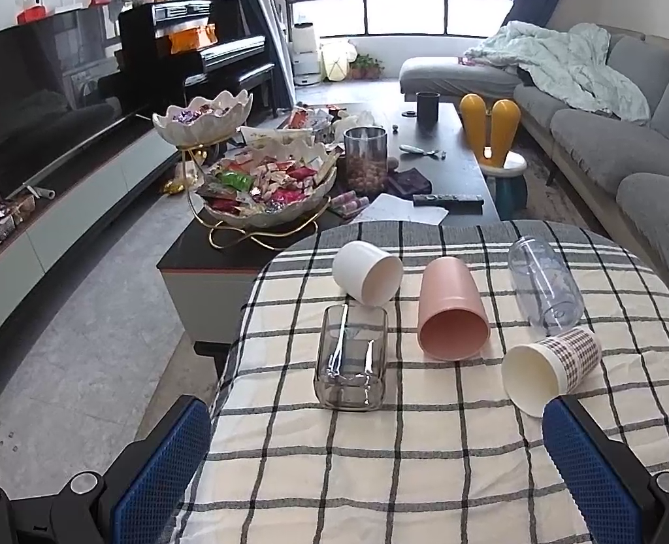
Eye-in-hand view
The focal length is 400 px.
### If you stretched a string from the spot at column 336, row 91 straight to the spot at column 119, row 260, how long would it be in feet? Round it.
It comes to 10 ft.

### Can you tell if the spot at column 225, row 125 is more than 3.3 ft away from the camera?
no

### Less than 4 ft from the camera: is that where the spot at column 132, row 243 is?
no

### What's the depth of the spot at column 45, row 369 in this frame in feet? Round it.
That's 4 ft.

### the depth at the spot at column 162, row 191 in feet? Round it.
The camera is 7 ft from the spot at column 162, row 191.

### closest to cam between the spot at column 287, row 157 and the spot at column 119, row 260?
The spot at column 287, row 157 is the nearer one.

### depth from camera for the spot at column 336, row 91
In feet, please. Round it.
It's about 13 ft away.

